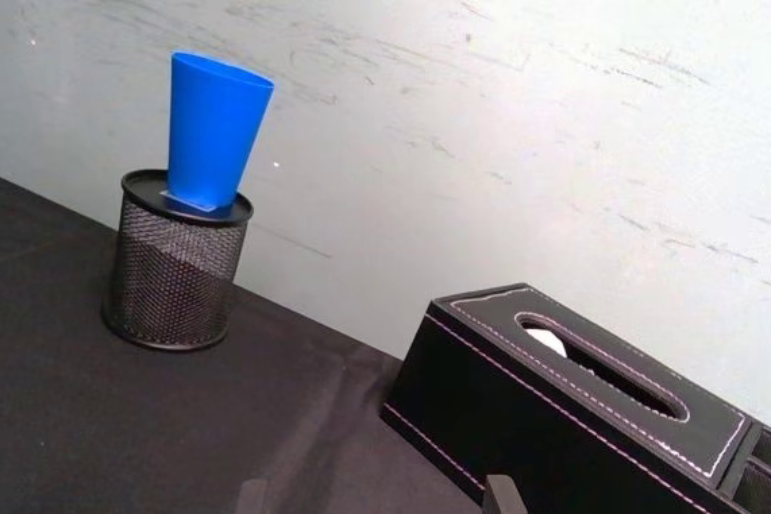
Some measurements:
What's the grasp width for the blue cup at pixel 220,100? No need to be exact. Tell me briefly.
0.05 metres
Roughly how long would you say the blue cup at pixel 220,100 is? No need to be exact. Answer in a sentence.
That's around 0.09 metres.
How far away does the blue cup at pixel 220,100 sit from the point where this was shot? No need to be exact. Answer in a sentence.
It's roughly 0.31 metres from the lens.
